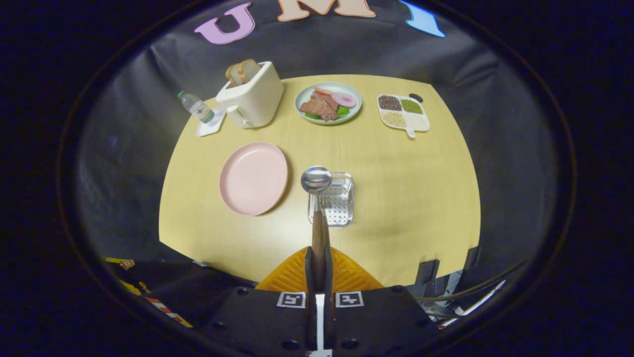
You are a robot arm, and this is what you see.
**Question:** From where the camera sits, does the green plate seen at (x=328, y=102) lie nearer than the toaster seen at (x=251, y=94)? Yes or no?
**Answer:** no

**Question:** What distance is the spot at (x=314, y=152) from the camera at? [cm]
**Answer:** around 41.3 centimeters

**Question:** Please report the distance between the lens and the pink plate seen at (x=253, y=177). [cm]
**Answer:** around 40.6 centimeters

**Question:** As seen in the photo, which lies farther from the camera: the divided tray seen at (x=403, y=112) or the spot at (x=218, y=94)?
**Answer:** the divided tray seen at (x=403, y=112)

**Question:** Tell me if the spoon seen at (x=316, y=179) is nearer to the camera than 31 centimeters. Yes or no?
**Answer:** yes

**Question:** What's the spatial distance between the spot at (x=288, y=109) and the toaster seen at (x=251, y=94)? [cm]
**Answer:** around 16.7 centimeters

**Question:** The spot at (x=363, y=285) — depth? [cm]
**Answer:** around 7.7 centimeters

